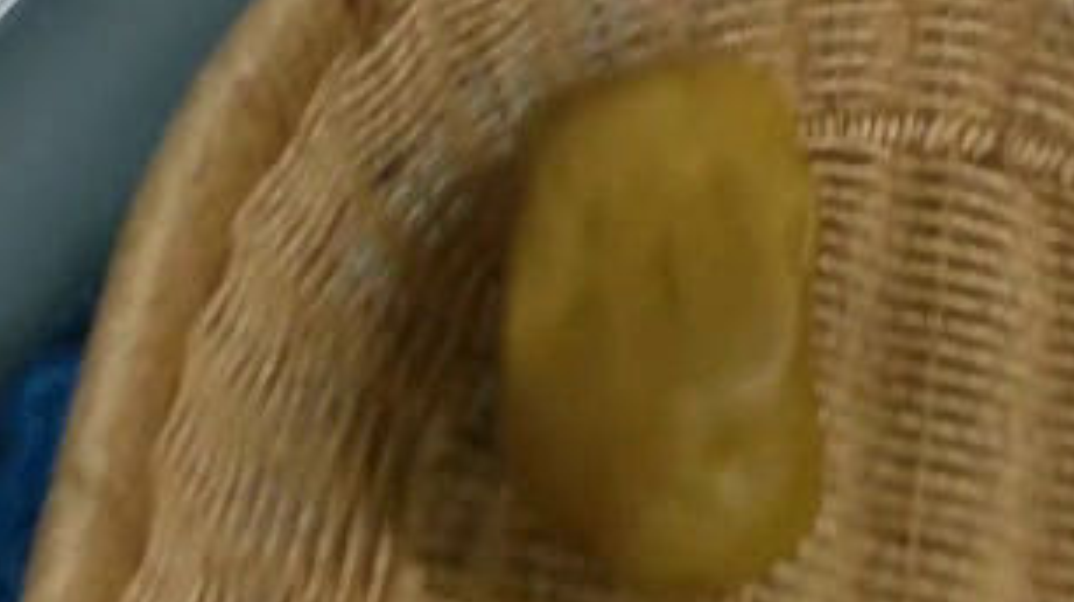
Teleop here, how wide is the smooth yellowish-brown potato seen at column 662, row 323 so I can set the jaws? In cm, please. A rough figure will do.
5 centimeters
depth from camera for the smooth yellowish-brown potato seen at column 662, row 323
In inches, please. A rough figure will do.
13 inches
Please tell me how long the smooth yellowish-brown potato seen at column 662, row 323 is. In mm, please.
91 millimeters
